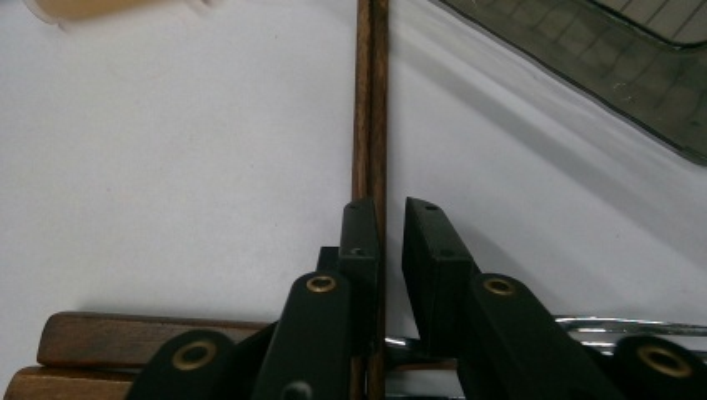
(1) Does the chopsticks at 372,100 sit beyond the 7 centimetres mark from the camera?
Solution: yes
(2) How much distance separates the camera from point 24,272? Tell me briefly.
Solution: Point 24,272 has a depth from the camera of 13.2 centimetres.
(3) Does point 119,54 or point 481,135 sit farther from the camera? Tell me briefly.
Solution: Of point 119,54 and point 481,135, the more distant from the viewpoint is point 119,54.
(4) What's the distance from my viewpoint to point 689,239? Tell me briefly.
Solution: The estimated depth of point 689,239 from the camera is 11.2 centimetres.
(5) Tell which is farther away: point 275,302 or point 394,295. Tell me briefly.
Solution: Measured from the camera, the farther of point 275,302 and point 394,295 is point 275,302.
